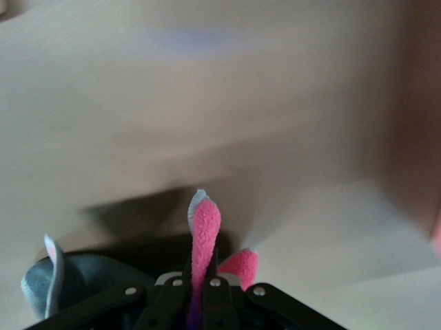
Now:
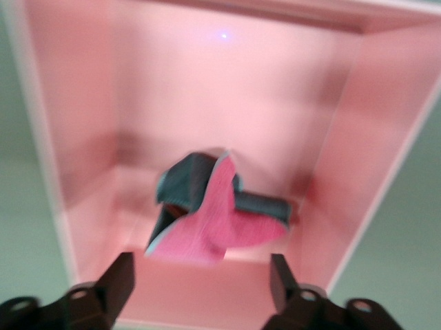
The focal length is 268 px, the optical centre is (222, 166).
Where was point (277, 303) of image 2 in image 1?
on the gripper
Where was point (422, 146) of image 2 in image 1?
out of view
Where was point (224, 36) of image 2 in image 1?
out of view
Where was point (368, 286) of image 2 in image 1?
out of view
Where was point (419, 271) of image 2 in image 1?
out of view
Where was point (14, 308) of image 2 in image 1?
on the gripper
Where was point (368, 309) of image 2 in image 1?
on the gripper
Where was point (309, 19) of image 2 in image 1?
out of view
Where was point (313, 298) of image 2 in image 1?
on the gripper
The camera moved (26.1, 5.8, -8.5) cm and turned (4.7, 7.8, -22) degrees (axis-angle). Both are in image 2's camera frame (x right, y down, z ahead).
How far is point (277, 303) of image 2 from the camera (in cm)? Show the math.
In image 1: it moves with the camera, so can't triangulate
Estimated depth ≈ 13.2 cm
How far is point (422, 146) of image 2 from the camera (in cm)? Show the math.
In image 1: out of view, so can't triangulate
Estimated depth ≈ 27.8 cm
